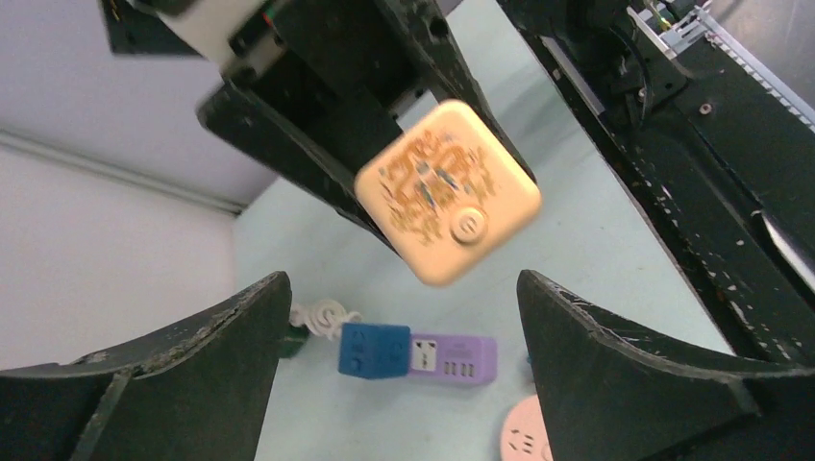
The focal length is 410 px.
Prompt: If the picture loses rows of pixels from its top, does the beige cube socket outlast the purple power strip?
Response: no

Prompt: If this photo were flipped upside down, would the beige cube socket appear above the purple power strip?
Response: no

